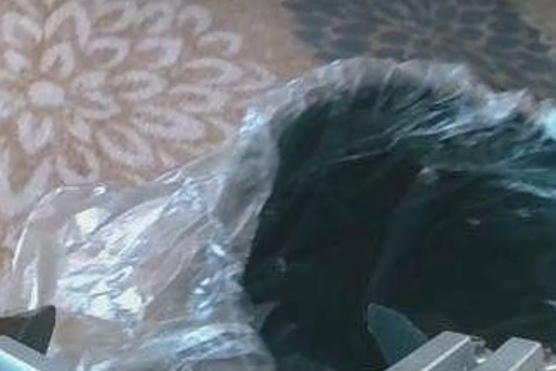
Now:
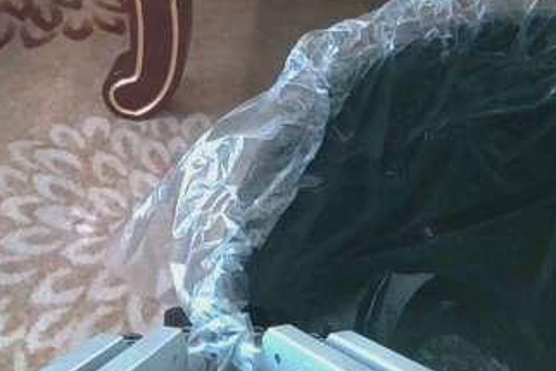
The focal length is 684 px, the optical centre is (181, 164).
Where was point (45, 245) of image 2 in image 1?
out of view
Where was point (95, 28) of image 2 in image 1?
out of view
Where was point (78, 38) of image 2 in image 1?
out of view
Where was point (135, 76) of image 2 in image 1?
out of view
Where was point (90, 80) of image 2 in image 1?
out of view
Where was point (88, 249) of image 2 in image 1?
out of view
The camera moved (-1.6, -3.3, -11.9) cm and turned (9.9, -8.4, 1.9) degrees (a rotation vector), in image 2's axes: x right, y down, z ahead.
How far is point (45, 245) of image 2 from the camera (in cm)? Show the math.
Match in image 1: out of view, so can't triangulate
Depth ≈ 69.4 cm
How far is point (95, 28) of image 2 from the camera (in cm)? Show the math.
Match in image 1: out of view, so can't triangulate
Depth ≈ 102.5 cm
